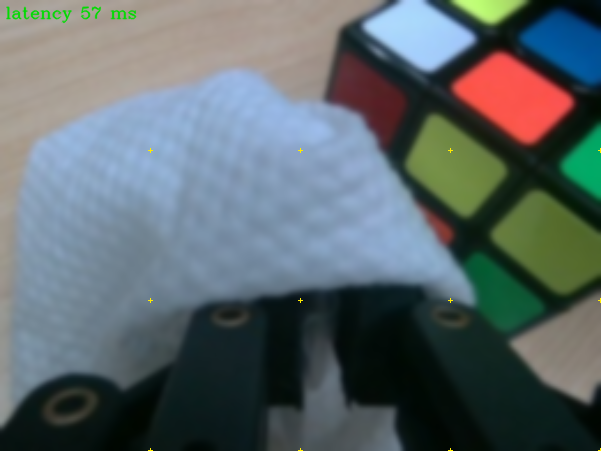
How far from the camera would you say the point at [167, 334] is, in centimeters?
7.8 centimeters
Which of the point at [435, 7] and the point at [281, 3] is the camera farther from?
The point at [281, 3]
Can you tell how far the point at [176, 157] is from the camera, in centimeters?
7.1 centimeters
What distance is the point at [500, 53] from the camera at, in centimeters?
7.6 centimeters
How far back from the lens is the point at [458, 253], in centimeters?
8.4 centimeters
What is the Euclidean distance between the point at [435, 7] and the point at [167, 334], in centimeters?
7.3 centimeters
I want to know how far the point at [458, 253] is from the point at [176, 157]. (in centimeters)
5.2 centimeters
